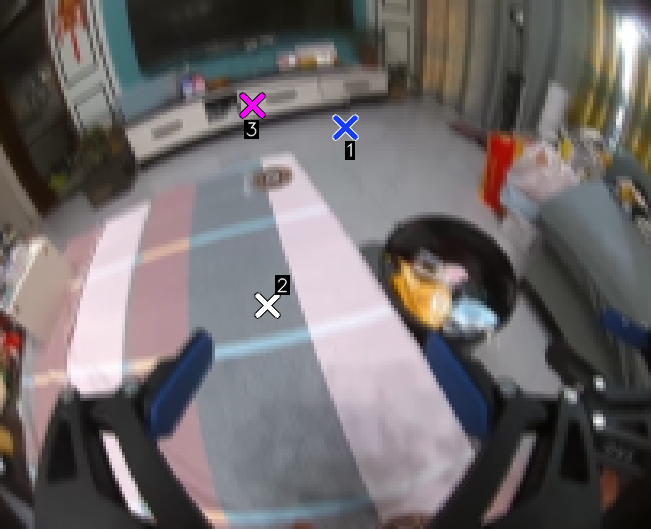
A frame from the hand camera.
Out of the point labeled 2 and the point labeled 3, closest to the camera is the point labeled 2.
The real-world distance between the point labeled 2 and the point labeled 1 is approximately 64 inches.
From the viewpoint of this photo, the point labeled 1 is 63 inches away.
